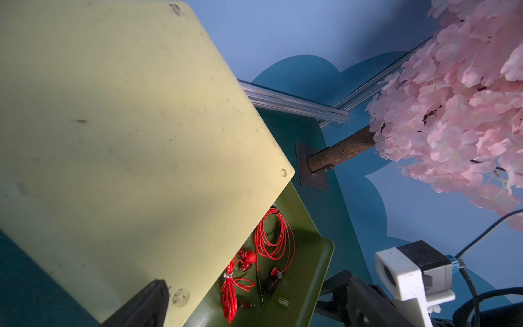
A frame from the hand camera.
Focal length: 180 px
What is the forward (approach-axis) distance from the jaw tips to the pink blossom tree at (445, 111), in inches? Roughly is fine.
10 in from the fingertips.
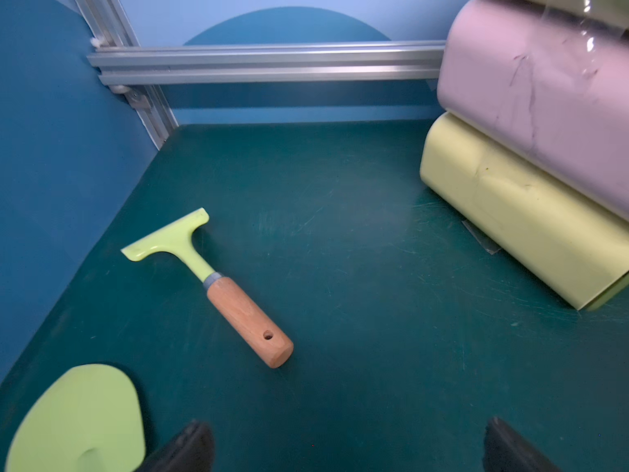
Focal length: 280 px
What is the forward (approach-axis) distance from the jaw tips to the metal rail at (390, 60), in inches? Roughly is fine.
14 in from the fingertips.
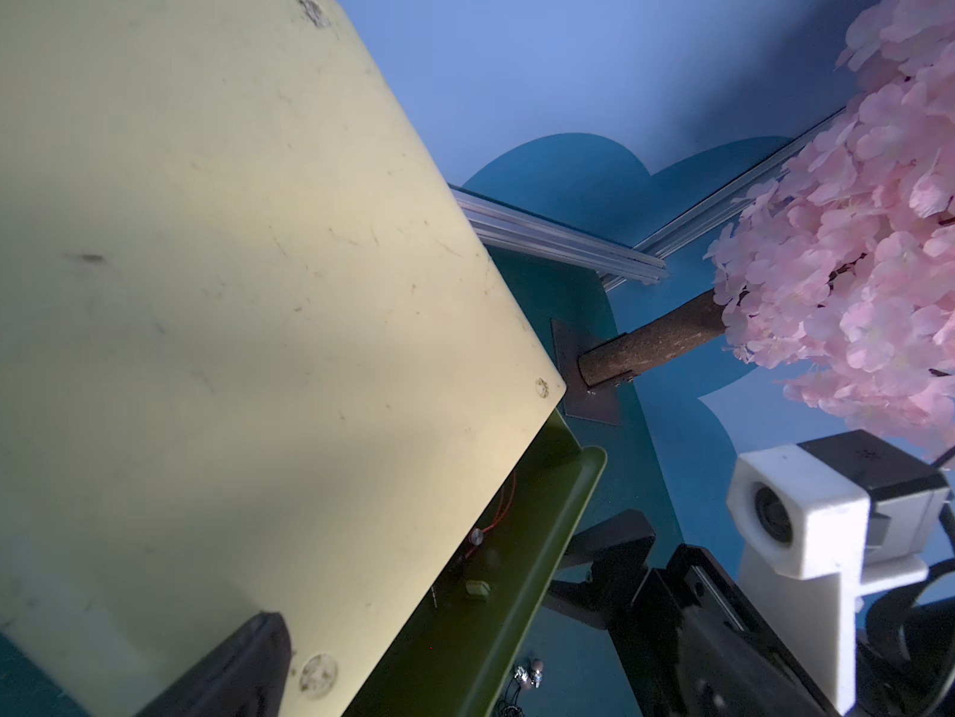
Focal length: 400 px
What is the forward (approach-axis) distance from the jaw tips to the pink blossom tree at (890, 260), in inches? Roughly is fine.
10 in from the fingertips.
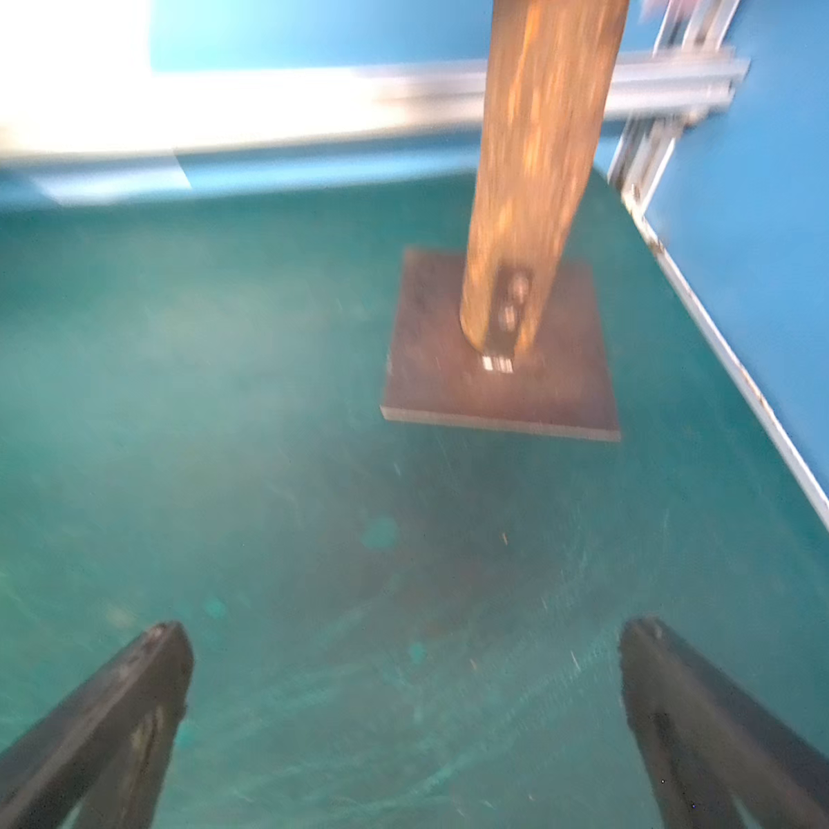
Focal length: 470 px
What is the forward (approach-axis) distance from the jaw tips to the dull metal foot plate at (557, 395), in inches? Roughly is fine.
8 in from the fingertips.
